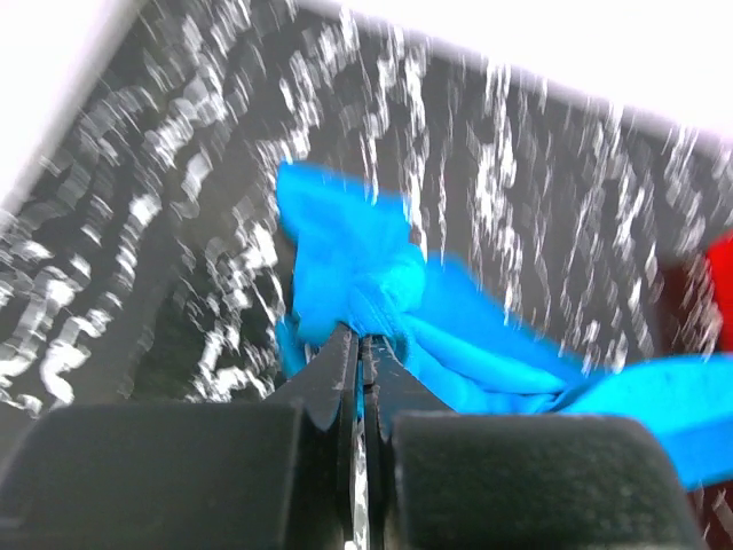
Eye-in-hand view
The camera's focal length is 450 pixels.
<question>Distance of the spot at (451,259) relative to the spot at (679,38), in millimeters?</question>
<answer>It comes to 465mm.</answer>
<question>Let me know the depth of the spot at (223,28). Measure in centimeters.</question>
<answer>Maybe 59.0cm.</answer>
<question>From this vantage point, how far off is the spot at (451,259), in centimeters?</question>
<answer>It's 53.6cm away.</answer>
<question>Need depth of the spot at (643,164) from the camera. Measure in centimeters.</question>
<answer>The depth is 71.6cm.</answer>
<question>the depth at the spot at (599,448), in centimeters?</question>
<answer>3.2cm or so.</answer>
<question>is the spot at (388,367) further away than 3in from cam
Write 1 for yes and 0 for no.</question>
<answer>1</answer>
